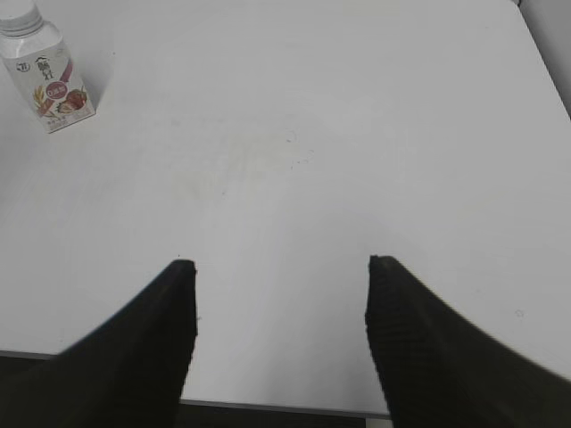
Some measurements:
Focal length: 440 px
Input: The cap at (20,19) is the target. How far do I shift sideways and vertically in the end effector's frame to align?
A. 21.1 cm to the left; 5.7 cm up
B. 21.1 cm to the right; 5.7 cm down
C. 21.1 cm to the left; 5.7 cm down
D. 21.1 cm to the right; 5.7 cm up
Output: A. 21.1 cm to the left; 5.7 cm up
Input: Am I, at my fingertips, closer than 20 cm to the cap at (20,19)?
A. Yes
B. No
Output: B. No
